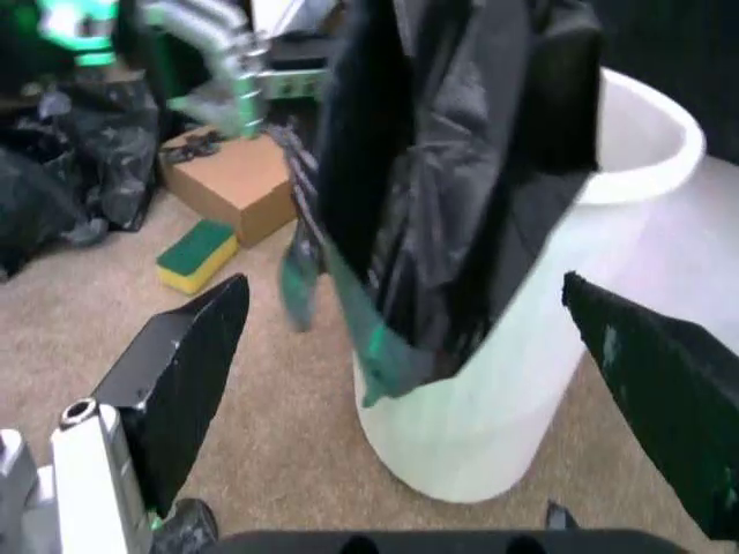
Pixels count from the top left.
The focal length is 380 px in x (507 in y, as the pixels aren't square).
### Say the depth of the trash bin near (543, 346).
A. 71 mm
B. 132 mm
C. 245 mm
C

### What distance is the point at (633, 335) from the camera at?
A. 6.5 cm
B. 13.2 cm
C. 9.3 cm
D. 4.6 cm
C

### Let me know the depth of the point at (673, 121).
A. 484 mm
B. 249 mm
B

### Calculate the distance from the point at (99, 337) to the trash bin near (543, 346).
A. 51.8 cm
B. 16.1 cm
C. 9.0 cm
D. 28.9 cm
A

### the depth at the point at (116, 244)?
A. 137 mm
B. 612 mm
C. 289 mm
B

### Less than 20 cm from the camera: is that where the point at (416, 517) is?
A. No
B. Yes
A

